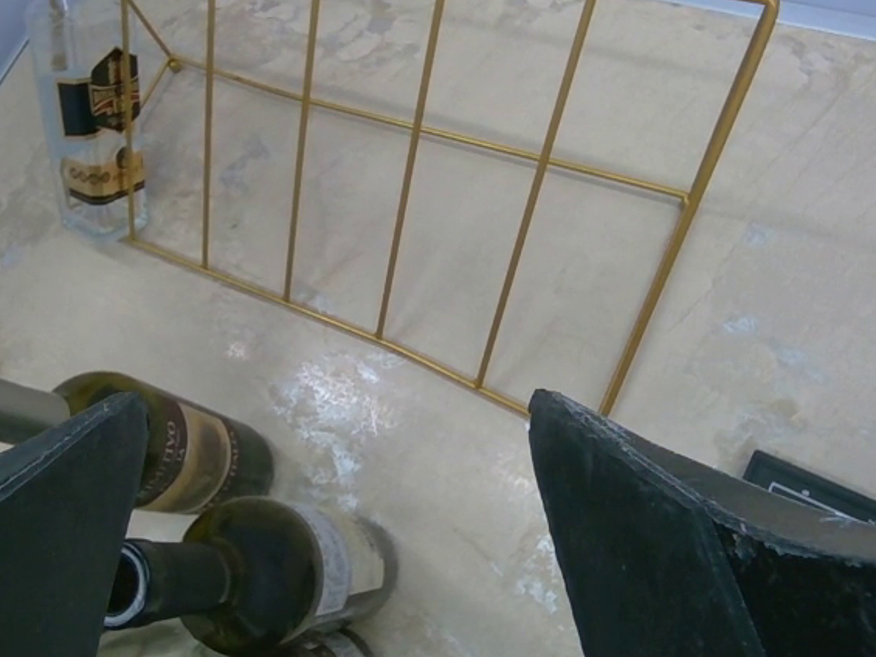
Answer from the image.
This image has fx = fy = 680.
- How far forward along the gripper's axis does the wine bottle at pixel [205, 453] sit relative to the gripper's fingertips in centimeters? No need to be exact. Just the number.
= 15
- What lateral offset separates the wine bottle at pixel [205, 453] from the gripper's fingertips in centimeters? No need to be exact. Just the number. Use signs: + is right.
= -8
